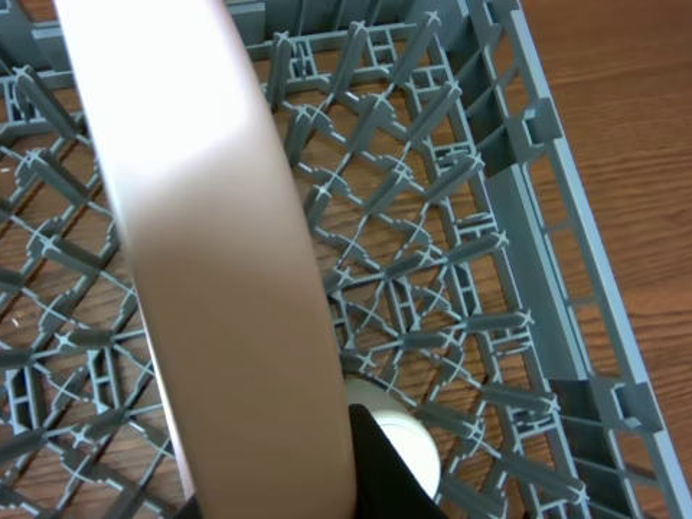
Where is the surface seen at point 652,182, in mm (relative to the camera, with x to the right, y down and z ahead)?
(278, -70, 446)

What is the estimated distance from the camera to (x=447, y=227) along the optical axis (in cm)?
38.4

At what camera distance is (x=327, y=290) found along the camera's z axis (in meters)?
0.345

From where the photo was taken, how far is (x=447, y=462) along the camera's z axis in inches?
13.54

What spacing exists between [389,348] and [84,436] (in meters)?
0.215

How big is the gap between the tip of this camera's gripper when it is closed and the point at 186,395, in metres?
0.046

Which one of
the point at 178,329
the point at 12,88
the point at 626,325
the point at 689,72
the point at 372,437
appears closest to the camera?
the point at 178,329

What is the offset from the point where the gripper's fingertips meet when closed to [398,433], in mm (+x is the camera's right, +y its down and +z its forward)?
(34, 54, 146)

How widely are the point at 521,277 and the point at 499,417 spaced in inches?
4.24

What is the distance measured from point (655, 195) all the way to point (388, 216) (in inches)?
10.11

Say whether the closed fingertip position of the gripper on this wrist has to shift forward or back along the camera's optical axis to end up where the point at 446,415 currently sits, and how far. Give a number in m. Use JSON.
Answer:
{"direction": "forward", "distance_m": 0.239}

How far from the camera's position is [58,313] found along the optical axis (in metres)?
0.300

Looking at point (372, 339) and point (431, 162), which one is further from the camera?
point (431, 162)

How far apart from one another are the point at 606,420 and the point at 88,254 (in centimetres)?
36.5

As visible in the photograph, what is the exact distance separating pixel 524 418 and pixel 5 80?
455 millimetres

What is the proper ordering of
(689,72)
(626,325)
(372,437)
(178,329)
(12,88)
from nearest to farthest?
1. (178,329)
2. (372,437)
3. (626,325)
4. (12,88)
5. (689,72)

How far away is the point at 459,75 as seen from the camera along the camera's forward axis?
1.284ft

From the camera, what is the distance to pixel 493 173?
1.253 ft

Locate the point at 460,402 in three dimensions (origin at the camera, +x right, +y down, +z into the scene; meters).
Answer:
(0.086, 0.109, 0.363)

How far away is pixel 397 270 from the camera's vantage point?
0.348 meters

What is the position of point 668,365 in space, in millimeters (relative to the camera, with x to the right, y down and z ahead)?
(272, 90, 416)

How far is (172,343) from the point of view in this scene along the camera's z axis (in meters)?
0.053

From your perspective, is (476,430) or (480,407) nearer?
(476,430)

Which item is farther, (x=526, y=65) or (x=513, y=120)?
(x=513, y=120)

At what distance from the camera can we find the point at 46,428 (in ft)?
0.954

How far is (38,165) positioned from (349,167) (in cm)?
21.9

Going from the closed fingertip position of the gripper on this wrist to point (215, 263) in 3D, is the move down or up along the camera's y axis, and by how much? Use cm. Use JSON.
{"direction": "up", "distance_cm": 3.4}
